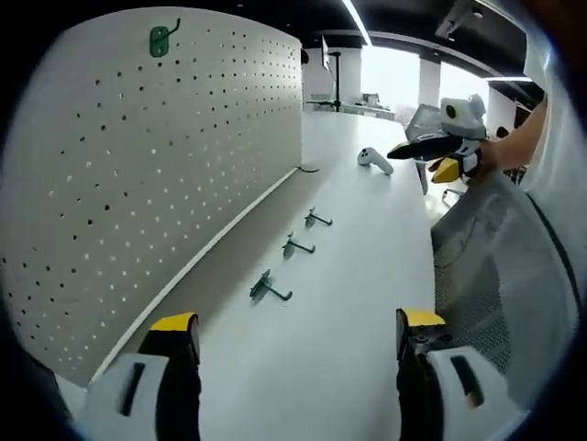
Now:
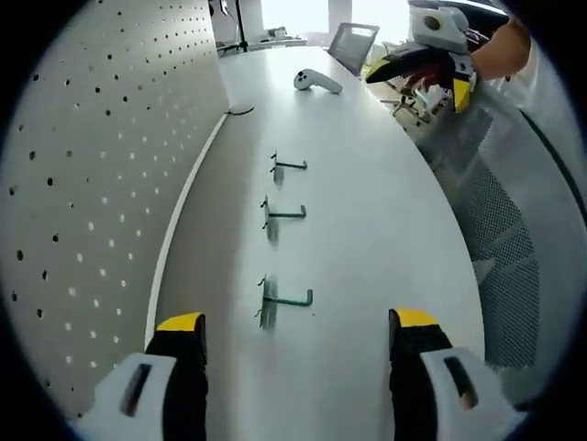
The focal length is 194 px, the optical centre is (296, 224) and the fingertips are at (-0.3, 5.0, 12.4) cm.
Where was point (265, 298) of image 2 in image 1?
[261, 282]
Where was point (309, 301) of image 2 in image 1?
[287, 297]
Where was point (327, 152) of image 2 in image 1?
[353, 218]
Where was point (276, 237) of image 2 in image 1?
[288, 257]
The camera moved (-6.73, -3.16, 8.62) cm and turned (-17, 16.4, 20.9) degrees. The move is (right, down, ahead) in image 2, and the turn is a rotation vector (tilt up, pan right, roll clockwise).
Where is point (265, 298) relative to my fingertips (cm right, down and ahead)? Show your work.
Match in image 1: (261, 282)
Lens distortion: small
Without the rotation = (261, 282) rotated by (17, -16.4, -20.9) degrees = (218, 245)
Shift in y = 245 - 298 = -53 px
Pixels from centre = 245 - 224 = 21 px
Depth = (focal length * move down - pixels from centre * move ahead) / shift = (194 * (-3.16) - 21 * 8.62) / (-53) = (-613.04 - 181.02) / (-53) = -794.06 / (-53) = 15.0 cm
Right of the camera ≈ -2.5 cm
Down from the camera ≈ 6.1 cm
From the fingertips = (right, down, depth) - fingertips = (-2.5, 6.1, 15.0) - (-0.3, 5.0, 12.4) = (-2.2, 1.1, 2.6) cm
Between the fingers? no
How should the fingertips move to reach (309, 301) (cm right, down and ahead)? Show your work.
Match in image 1: (287, 297)
Lens distortion: small
Without the rotation = (287, 297) rotated by (17, -16.4, -20.9) degrees = (249, 247)
Shift in x = 249 - 309 = -60 px
Pixels from centre = 249 - 296 = -47 px
Depth = (focal length * move right - pixels from centre * move ahead) / shift = (194 * (-6.73) - (-47) * 8.62) / (-60) = (-1305.62 - (-405.14)) / (-60) = -900.48 / (-60) = 15.0 cm
Right of the camera ≈ 1.1 cm
Down from the camera ≈ 6.4 cm
From the fingertips = (right, down, depth) - fingertips = (1.1, 6.4, 15.0) - (-0.3, 5.0, 12.4) = (1.4, 1.4, 2.6) cm
Between the fingers? no
